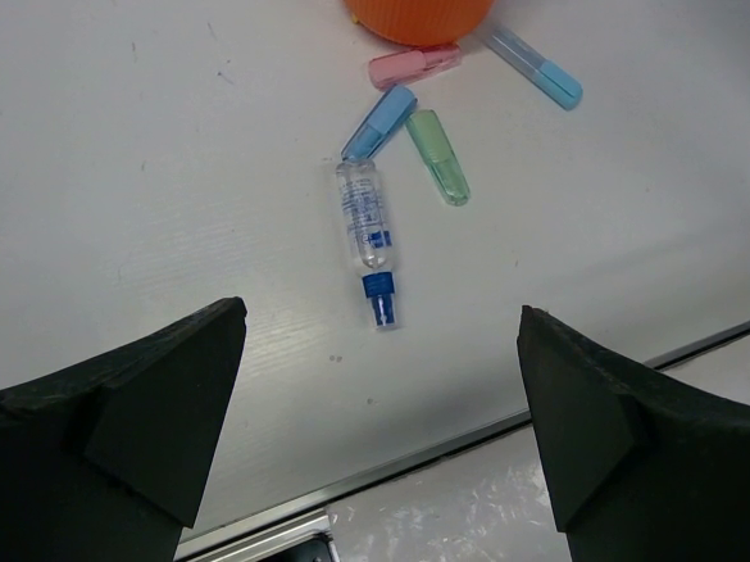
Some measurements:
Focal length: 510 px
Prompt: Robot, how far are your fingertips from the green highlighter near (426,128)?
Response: Measured from the fingertips, the green highlighter near (426,128) is 29.7 centimeters away.

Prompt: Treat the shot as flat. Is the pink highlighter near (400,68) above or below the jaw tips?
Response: The pink highlighter near (400,68) appears above the jaw tips in the shot.

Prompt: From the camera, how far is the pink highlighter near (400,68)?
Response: The pink highlighter near (400,68) is at a depth of 42.8 centimeters.

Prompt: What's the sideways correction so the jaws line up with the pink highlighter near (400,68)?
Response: The arm's lateral step to align the jaws with the pink highlighter near (400,68) is 0.5 centimeters right.

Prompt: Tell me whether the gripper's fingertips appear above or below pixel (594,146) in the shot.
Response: The gripper's fingertips appear below pixel (594,146) in the shot.

